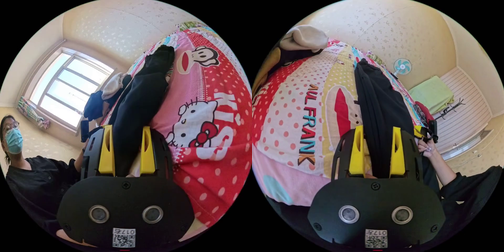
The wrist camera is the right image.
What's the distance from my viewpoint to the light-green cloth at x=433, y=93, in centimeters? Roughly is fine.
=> 178 cm.
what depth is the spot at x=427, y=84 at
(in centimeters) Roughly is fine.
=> 183 cm.
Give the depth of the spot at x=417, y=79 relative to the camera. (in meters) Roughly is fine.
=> 1.81 m.
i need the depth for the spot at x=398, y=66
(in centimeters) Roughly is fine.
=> 122 cm.
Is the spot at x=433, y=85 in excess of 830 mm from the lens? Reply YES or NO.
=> YES.
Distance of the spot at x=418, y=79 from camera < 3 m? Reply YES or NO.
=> YES.
